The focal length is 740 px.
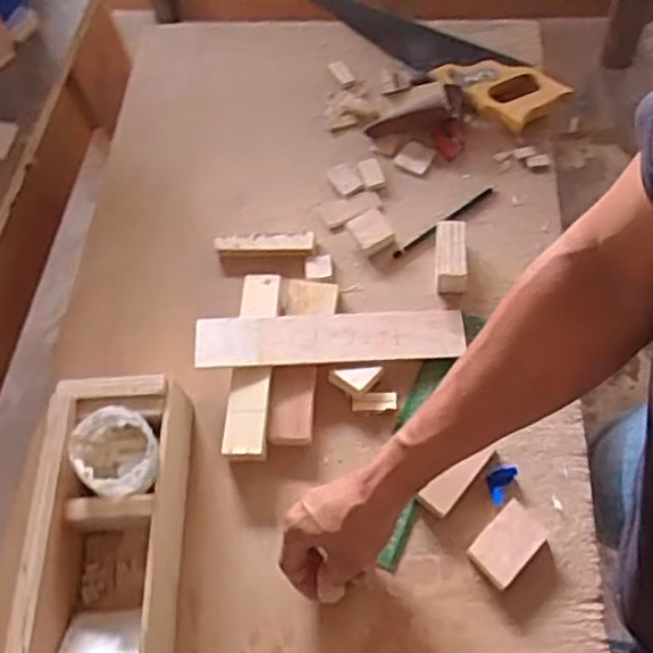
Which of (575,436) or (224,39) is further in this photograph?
(224,39)

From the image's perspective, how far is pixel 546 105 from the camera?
838 millimetres

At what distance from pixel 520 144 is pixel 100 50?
0.699m

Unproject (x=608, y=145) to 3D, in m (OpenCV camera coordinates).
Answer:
(0.679, -0.435, 1.725)

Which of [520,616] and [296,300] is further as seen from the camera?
[296,300]

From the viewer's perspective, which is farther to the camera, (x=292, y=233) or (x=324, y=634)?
(x=292, y=233)

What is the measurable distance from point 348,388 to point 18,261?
0.573 m

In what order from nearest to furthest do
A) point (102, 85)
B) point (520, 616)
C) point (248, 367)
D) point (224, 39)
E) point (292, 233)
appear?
1. point (520, 616)
2. point (248, 367)
3. point (292, 233)
4. point (224, 39)
5. point (102, 85)

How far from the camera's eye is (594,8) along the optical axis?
176.7 centimetres

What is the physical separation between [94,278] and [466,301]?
0.398 m

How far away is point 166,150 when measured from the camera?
90.3 cm

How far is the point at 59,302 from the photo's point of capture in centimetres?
165.3

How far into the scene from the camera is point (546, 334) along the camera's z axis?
457 millimetres

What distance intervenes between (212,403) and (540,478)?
315 mm

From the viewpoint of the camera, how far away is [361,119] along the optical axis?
34.34 inches

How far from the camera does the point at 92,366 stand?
75.1 cm

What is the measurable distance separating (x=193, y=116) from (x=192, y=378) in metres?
0.369

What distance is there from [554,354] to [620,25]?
1.494m

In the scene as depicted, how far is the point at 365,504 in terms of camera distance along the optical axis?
56.2 centimetres

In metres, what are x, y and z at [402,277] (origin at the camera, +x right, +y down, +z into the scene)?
(0.080, -0.051, 0.773)

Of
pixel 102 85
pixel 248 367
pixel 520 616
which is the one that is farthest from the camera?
pixel 102 85

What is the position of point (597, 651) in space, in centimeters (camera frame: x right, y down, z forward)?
(21.9, 26.1, 60.6)

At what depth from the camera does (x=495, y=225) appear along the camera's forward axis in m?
0.797
